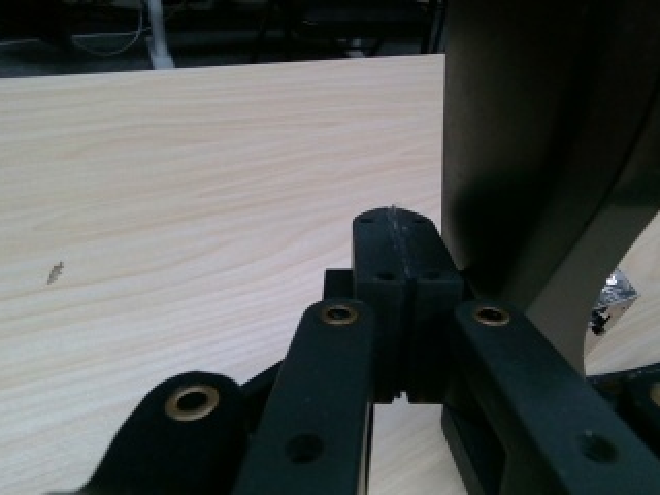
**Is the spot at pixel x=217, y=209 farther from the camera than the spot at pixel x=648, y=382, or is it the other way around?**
spot at pixel x=217, y=209

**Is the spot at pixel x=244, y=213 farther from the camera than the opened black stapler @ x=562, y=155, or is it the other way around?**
spot at pixel x=244, y=213

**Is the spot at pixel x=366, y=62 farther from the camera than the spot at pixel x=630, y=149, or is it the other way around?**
spot at pixel x=366, y=62

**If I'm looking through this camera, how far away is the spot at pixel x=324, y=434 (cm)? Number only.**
5.3

